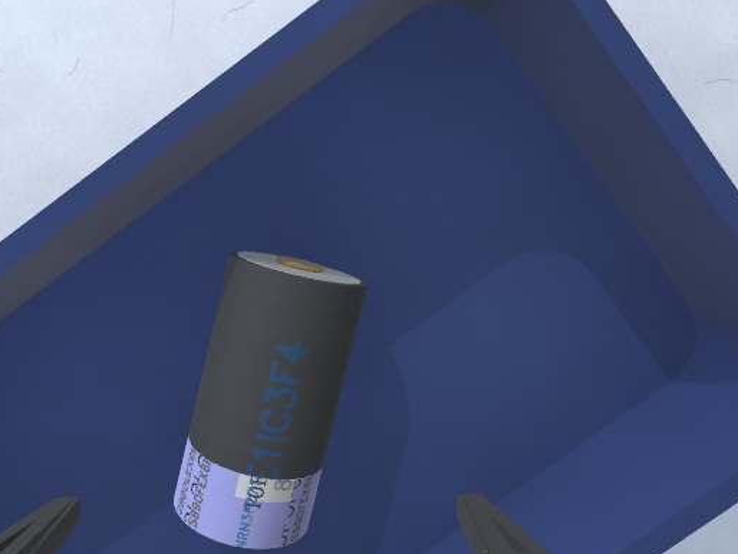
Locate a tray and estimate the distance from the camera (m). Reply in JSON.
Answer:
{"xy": [478, 359], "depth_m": 0.172}

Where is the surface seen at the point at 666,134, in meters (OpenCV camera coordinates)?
(0.057, -0.027, 0.125)

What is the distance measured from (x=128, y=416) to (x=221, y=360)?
47 millimetres

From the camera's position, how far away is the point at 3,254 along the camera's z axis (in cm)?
12.1

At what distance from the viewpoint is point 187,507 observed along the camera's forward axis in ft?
0.471

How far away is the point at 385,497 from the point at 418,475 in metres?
0.011

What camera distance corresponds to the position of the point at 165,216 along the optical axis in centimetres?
16.3

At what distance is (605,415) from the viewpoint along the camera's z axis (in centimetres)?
17.5

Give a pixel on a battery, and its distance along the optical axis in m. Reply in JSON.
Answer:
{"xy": [267, 399], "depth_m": 0.137}

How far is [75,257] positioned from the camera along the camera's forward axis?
0.512ft

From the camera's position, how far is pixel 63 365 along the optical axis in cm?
16.6

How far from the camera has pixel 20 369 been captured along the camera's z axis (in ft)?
0.545

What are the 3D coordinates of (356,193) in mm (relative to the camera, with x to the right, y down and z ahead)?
(-3, -22, 165)

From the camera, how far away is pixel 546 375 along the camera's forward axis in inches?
6.82
